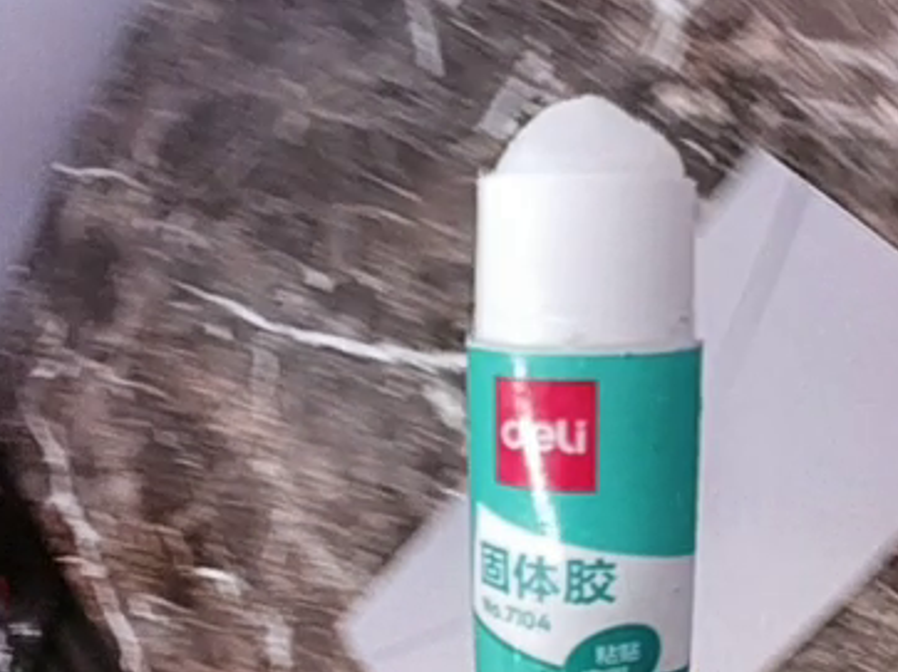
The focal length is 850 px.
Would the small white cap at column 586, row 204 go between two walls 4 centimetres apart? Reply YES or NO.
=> YES.
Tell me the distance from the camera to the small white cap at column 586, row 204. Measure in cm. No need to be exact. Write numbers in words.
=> Seven centimetres.
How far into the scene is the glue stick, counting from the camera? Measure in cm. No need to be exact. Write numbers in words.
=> Seven centimetres.
